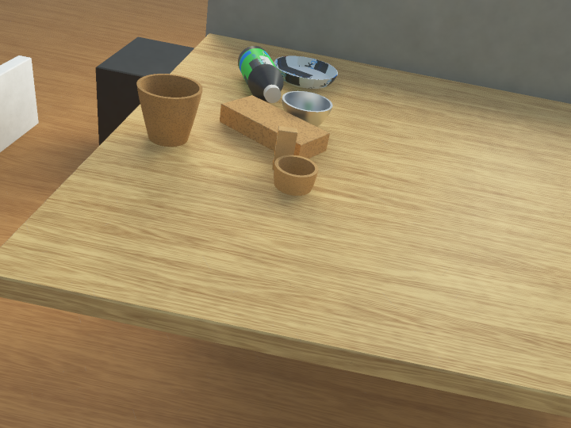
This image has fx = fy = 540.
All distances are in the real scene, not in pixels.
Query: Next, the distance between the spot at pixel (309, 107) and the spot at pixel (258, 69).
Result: About 0.119 metres
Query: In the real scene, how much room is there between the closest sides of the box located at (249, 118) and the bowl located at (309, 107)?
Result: About 0.006 metres
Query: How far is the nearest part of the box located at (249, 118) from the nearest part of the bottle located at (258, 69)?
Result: About 0.023 metres
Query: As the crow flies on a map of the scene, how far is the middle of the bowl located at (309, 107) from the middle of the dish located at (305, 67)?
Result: About 0.236 metres
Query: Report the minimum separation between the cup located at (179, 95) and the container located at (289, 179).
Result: About 0.147 metres
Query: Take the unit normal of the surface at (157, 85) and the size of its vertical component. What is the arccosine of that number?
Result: About 80 deg
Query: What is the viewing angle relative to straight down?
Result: About 56 deg
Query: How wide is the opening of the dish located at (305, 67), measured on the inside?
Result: About 0.136 metres
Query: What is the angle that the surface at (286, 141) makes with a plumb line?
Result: About 0 deg
